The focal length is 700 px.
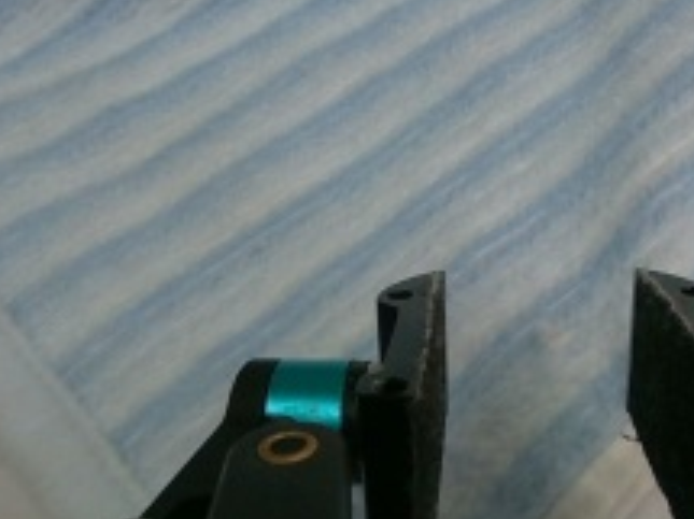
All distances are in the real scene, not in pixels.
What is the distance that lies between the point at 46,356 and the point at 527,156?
114 millimetres

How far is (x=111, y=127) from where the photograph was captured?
0.194 m

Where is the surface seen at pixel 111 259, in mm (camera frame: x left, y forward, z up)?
(51, 167, 0)

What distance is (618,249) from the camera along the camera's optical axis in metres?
0.148

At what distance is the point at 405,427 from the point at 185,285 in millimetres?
99

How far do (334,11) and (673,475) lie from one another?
0.558 ft

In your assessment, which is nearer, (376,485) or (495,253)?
(376,485)

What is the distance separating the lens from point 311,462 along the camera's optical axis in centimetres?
6.6

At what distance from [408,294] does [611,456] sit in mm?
57

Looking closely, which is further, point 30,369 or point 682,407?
point 30,369

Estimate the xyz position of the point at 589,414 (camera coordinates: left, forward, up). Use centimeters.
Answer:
(-4.6, 12.7, -3.0)

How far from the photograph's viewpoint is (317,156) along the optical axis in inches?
7.00

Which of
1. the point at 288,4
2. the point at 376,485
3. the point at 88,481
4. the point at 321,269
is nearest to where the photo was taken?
the point at 376,485

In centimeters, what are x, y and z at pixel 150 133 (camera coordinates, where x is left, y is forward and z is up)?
(4.8, 19.1, 3.1)

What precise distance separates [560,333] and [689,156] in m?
0.061

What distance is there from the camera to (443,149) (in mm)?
173

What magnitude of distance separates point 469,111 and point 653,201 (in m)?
0.053

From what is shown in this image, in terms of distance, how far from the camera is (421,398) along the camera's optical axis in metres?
0.072

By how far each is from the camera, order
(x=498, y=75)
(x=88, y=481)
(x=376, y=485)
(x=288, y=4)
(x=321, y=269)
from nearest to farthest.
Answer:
(x=376, y=485) < (x=88, y=481) < (x=321, y=269) < (x=498, y=75) < (x=288, y=4)

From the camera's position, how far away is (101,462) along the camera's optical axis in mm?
137

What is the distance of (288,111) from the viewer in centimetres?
18.9

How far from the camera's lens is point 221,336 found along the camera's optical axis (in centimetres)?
15.1

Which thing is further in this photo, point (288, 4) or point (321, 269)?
point (288, 4)
